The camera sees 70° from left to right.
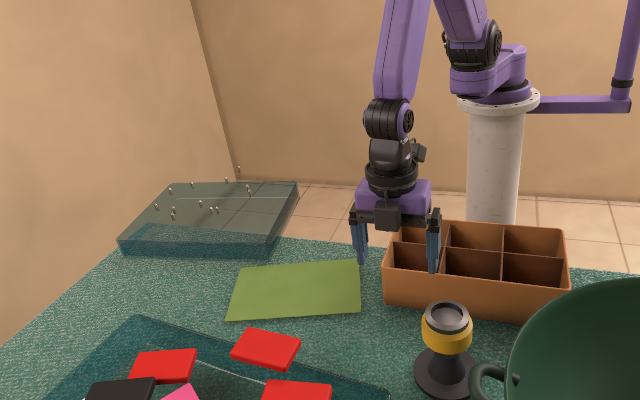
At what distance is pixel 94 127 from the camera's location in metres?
1.911

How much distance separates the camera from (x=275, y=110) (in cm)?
266.1

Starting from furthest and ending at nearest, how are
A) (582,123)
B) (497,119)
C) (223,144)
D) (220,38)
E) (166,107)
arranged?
(223,144) > (220,38) > (166,107) > (582,123) > (497,119)

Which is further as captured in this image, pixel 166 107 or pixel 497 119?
pixel 166 107

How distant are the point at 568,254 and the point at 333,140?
133.0 centimetres

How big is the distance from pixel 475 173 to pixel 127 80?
1.669 m

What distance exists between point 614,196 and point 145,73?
2.354 m

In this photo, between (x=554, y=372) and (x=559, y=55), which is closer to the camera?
(x=554, y=372)

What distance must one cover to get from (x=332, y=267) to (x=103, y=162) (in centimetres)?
143.0

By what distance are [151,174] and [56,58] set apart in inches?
26.75

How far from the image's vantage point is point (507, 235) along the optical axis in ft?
2.849

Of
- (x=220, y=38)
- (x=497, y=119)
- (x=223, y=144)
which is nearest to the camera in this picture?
(x=497, y=119)

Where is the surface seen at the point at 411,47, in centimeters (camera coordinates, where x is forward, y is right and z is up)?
(53.8, 10.8, 18.0)

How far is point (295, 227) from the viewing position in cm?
243.8

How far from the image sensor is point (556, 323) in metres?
0.612

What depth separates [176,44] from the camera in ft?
7.702

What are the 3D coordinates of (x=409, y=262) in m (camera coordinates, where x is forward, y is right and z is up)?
(0.879, 0.173, -0.121)

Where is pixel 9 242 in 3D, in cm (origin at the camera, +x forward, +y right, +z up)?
(160.9, -109.8, -15.0)

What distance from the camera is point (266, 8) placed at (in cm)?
236.2

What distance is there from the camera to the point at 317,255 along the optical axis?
100.5 cm

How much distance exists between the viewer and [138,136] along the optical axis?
2145 millimetres

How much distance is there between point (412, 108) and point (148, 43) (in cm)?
134.0
